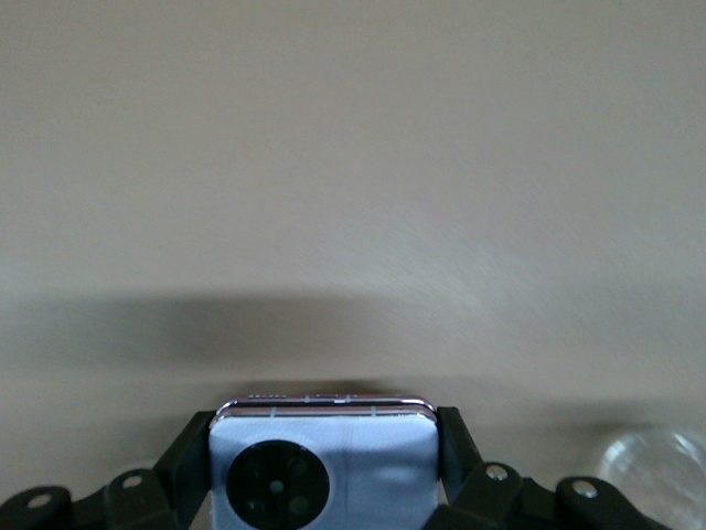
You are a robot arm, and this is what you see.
Q: Depth check: is the spot at pixel [305, 166] in front of the phone at [322, 467] from the camera's point of view? (yes/no)
A: no
Q: How far is the phone at [322, 467] from the spot at pixel [607, 30]?
A: 24.1cm
Q: What's the camera's distance to the spot at pixel [406, 108]?
A: 20.3cm
Q: How far is the spot at pixel [580, 102] from where the picture was taken?
A: 20.8cm
Q: the depth at the spot at pixel [265, 213]?
A: 19.4cm
